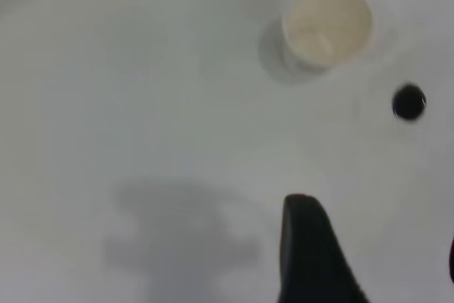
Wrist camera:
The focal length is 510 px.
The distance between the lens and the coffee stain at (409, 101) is 61.4 centimetres.
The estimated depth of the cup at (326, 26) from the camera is 60.9 centimetres.
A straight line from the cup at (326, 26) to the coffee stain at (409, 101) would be 13.3 centimetres long.
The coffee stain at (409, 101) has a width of 3.9 centimetres.
